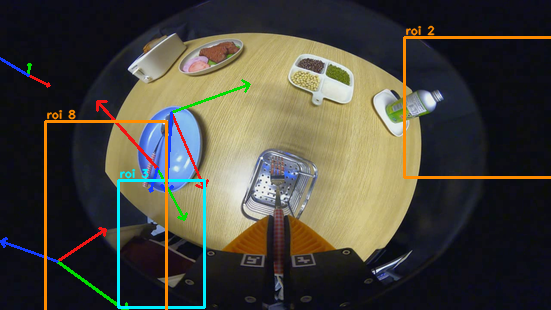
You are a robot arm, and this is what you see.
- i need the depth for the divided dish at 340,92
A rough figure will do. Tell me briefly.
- It's about 255mm away.
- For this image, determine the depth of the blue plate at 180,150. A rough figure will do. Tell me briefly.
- Its depth is about 246mm.
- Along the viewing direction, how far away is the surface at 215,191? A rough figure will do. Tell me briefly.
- Maybe 249mm.
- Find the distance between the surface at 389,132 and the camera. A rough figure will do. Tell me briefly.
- Around 272mm.
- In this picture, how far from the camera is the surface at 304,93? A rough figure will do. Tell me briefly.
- Looks like 269mm.
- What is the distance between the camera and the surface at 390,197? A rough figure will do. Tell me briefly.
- Roughly 265mm.
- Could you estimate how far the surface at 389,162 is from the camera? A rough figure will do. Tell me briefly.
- 269mm.
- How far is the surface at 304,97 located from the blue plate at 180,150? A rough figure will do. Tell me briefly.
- About 295mm, straight-line.
